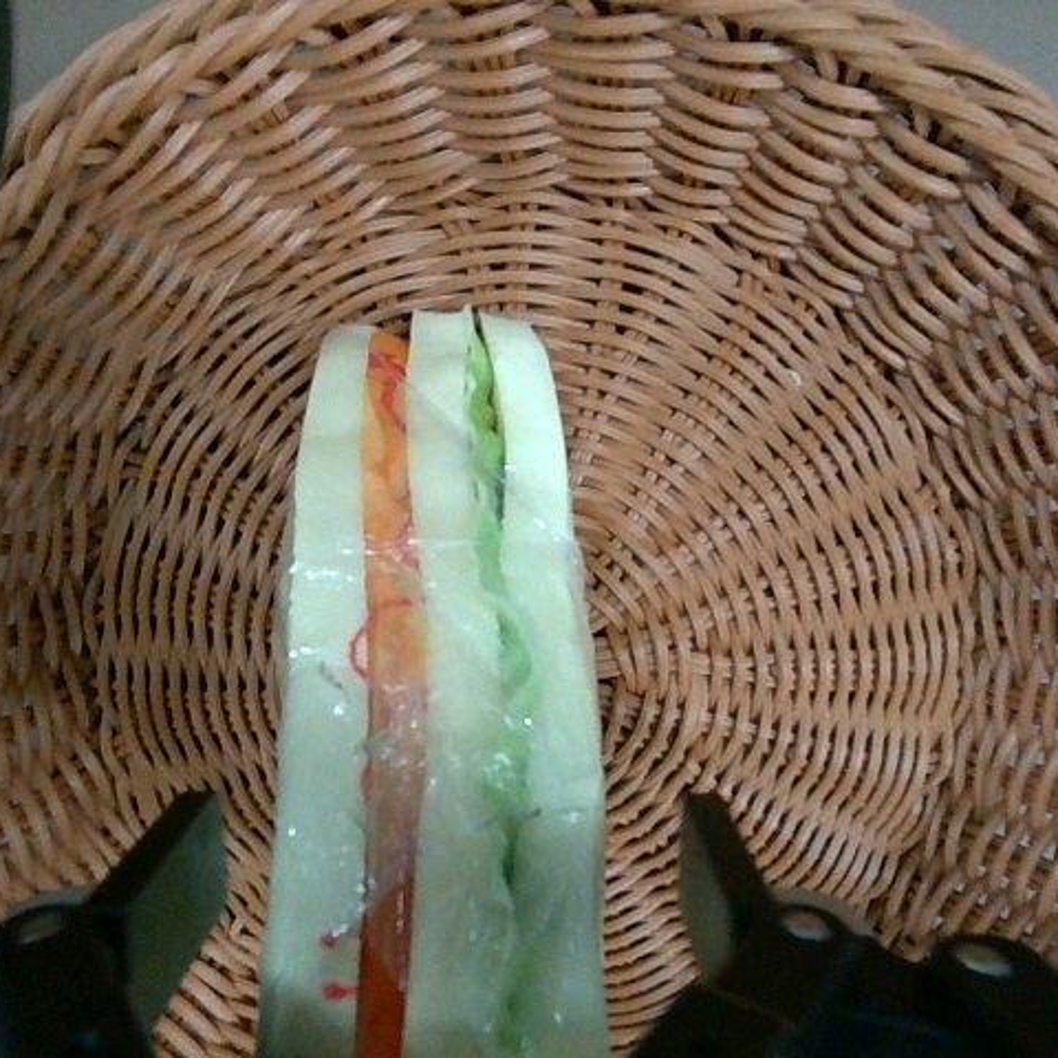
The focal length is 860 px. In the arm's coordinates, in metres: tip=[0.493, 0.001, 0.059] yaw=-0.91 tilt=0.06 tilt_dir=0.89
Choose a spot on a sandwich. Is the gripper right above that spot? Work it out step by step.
Sandwich: at (433, 728)
Going straight down, the gripper lands at: (458, 814)
Error right in the image ≈ -0.001 m
Error up in the image ≈ 0.028 m
Image right, in the arm's axes = (cos(yaw), sin(yaw)) = (cos(-0.91), sin(-0.91)) = (0.614, -0.790)
Image up, in the arm's axes = (-sin(yaw), cos(yaw)) = (0.790, 0.614)
Move = error right × image right + error up × image up = -0.001 × (0.614, -0.790) + 0.028 × (0.790, 0.614) = (0.022, 0.018) m
Target = tip + move = (0.493, 0.001) + (0.022, 0.018) = (0.515, 0.019) m
Distance to move = √(0.022² + 0.018²) = 0.028 m
Lined up (within 0.02 m)? 0.028 ≥ 0.02, so no
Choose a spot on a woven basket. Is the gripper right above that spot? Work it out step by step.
Woven basket: at (869, 441)
Going straight down, the gripper lands at: (458, 814)
Error right in the image ≈ 0.093 m
Error up in the image ≈ 0.071 m
Image right, in the arm's axes = (cos(yaw), sin(yaw)) = (cos(-0.91), sin(-0.91)) = (0.614, -0.790)
Image up, in the arm's axes = (-sin(yaw), cos(yaw)) = (0.790, 0.614)
Move = error right × image right + error up × image up = 0.093 × (0.614, -0.790) + 0.071 × (0.790, 0.614) = (0.113, -0.030) m
Target = tip + move = (0.493, 0.001) + (0.113, -0.030) = (0.606, -0.029) m
Distance to move = √(0.113² + (-0.030)²) = 0.117 m
Lined up (within 0.02 m)? 0.117 ≥ 0.02, so no
